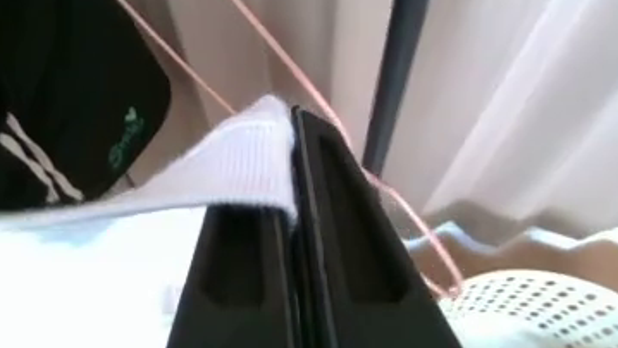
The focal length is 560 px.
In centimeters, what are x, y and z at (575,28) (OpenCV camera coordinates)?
(33.3, -18.4, 73.8)

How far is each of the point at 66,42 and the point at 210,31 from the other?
7.92 inches

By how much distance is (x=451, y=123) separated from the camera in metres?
0.942

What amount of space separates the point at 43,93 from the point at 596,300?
101.2 centimetres

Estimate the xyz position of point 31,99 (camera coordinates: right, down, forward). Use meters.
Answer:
(-0.284, -0.077, 0.539)

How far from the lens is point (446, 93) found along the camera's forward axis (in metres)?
0.875

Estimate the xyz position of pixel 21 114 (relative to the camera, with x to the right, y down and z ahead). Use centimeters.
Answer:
(-28.4, -5.8, 51.8)

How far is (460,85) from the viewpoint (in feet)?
2.795

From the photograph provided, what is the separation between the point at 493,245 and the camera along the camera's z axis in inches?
55.88

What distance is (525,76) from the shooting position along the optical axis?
82.6 cm

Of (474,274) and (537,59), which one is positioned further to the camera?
(474,274)

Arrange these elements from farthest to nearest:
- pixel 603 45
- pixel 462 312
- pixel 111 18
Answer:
pixel 462 312 → pixel 603 45 → pixel 111 18

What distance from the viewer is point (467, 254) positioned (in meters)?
1.408

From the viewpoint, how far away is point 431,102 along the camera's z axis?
35.25 inches

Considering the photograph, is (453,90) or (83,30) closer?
(83,30)

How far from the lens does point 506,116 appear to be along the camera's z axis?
0.926 m

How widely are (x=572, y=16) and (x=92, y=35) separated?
0.577 meters

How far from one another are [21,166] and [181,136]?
1.375 ft

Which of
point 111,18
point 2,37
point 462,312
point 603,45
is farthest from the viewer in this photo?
point 462,312

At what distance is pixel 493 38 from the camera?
74.8 cm

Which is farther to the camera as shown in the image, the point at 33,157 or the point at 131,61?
the point at 131,61

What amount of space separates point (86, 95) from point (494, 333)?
3.417 ft

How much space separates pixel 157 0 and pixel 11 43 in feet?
0.670
